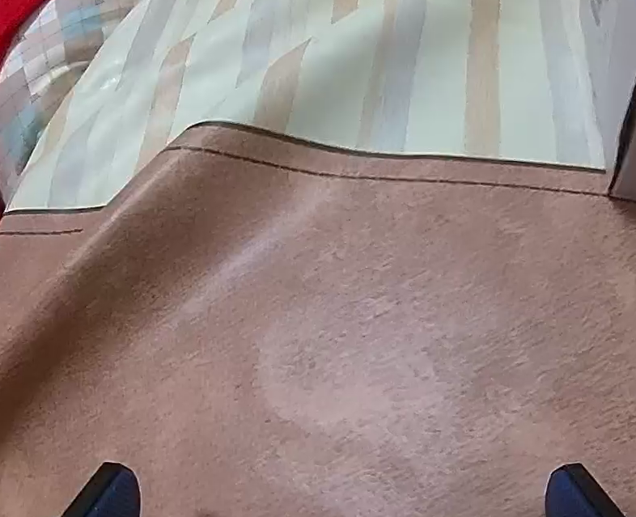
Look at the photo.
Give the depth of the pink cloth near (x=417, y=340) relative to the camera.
143 mm
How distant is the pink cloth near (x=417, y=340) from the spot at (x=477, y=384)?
22 mm
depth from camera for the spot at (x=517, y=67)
186 mm
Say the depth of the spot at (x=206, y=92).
219 mm
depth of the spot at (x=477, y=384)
132 mm
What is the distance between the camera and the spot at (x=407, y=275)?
154 mm
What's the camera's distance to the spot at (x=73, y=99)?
257 mm
